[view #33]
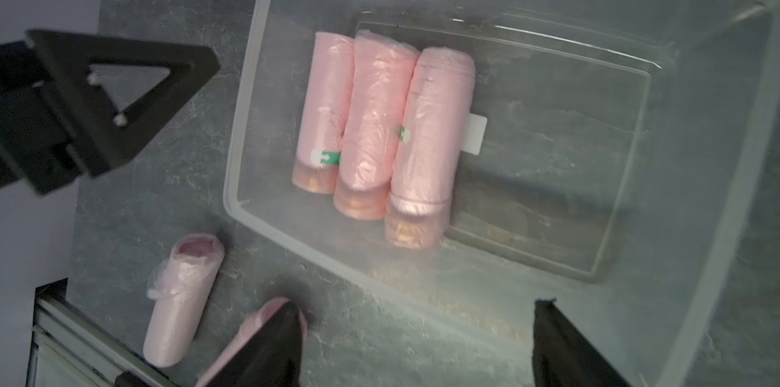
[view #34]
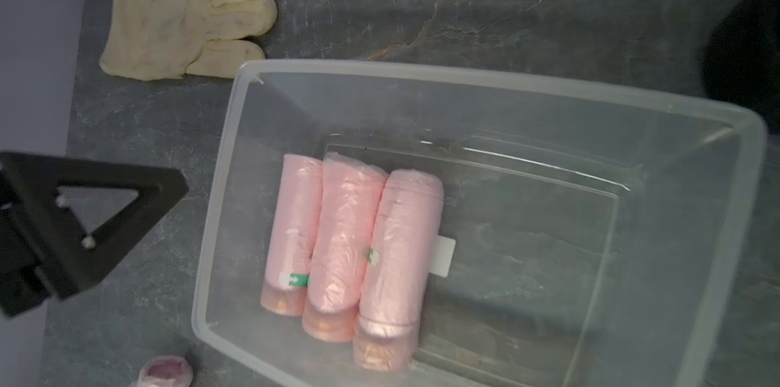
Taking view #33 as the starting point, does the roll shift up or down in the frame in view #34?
down

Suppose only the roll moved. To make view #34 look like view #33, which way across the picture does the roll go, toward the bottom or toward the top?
toward the top

